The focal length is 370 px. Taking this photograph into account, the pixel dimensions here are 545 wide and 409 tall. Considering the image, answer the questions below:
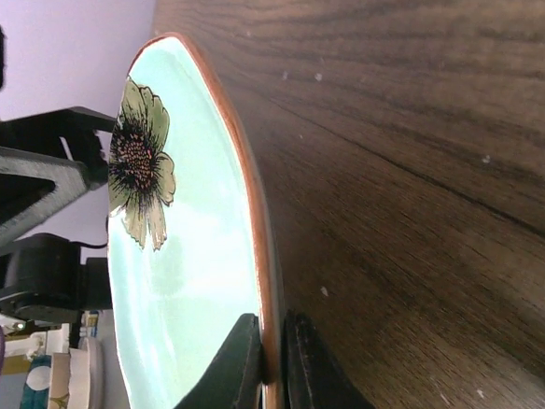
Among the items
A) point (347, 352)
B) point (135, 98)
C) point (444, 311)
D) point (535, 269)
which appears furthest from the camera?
point (135, 98)

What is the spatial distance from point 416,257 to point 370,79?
0.074 metres

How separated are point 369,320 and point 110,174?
0.568ft

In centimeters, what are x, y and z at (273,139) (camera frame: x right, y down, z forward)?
(0.1, -3.8, 21.1)

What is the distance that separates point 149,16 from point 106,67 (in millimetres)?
111

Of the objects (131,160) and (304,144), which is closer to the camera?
(304,144)

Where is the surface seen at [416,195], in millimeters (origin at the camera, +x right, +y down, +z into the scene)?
(50, -3, 125)

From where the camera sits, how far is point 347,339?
0.486 feet

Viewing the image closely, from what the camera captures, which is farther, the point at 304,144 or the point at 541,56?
the point at 304,144

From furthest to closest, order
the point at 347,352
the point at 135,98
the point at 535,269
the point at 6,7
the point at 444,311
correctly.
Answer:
1. the point at 6,7
2. the point at 135,98
3. the point at 347,352
4. the point at 444,311
5. the point at 535,269

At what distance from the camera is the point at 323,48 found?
0.177m

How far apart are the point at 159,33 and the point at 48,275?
35.2 cm

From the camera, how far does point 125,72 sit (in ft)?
2.010

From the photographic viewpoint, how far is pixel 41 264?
1.209ft

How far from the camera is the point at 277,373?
7.6 centimetres

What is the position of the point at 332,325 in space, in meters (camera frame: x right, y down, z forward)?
(0.026, 0.052, 0.157)

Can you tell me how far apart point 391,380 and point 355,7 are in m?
0.152

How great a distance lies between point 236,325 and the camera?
84mm

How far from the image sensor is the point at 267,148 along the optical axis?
0.712 feet

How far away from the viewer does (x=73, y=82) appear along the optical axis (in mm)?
587

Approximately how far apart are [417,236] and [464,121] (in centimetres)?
4.0

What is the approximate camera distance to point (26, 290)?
349 mm

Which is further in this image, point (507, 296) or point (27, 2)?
point (27, 2)
